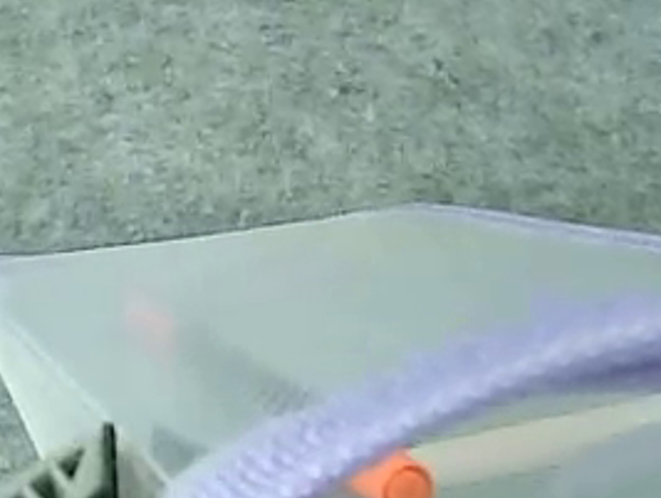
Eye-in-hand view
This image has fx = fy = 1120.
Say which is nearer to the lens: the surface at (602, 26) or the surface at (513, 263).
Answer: surface at (513, 263)
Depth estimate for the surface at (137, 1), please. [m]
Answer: 0.332
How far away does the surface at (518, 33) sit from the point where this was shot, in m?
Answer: 0.345
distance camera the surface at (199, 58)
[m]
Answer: 0.328
